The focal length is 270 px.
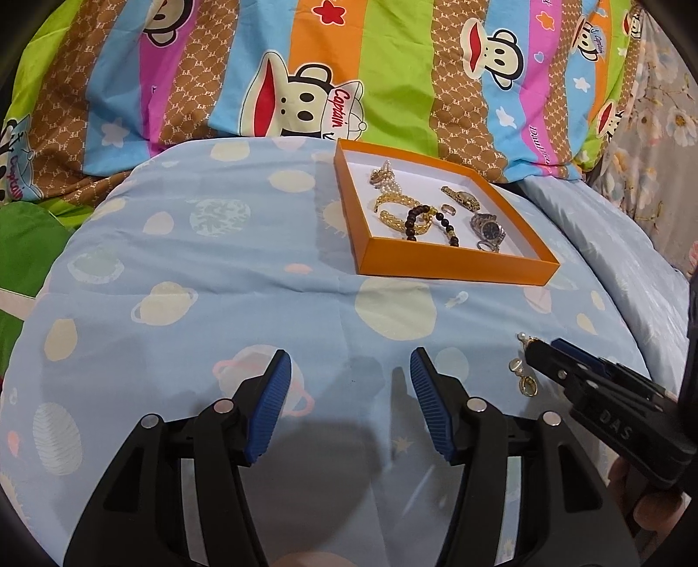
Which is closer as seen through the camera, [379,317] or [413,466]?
[413,466]

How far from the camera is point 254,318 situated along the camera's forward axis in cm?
14.5

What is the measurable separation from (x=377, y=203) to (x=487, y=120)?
1.395ft

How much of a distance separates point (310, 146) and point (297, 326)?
0.28 meters

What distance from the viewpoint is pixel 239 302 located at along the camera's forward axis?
150 millimetres

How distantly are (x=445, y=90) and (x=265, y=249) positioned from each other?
1.597ft

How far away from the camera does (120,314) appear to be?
0.399 feet

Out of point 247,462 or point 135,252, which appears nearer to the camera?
point 247,462

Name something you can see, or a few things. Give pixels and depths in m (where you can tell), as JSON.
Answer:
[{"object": "orange tray", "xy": [458, 264], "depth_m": 0.182}, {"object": "striped cartoon-monkey blanket", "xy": [306, 66], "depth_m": 0.337}, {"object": "dark bead bracelet", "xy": [412, 219]}]

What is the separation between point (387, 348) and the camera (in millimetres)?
148

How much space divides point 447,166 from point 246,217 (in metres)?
0.28

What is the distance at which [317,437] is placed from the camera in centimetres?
10.9

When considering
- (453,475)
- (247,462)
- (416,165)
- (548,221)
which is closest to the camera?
(247,462)

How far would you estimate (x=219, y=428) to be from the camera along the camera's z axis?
6.4cm

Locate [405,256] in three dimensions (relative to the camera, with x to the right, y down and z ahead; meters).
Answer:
(0.037, -0.018, 0.171)

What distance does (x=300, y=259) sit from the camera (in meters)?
0.18

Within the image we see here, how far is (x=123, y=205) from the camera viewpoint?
0.18m

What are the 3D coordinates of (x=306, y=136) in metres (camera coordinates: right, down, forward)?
(-0.066, -0.233, 0.378)
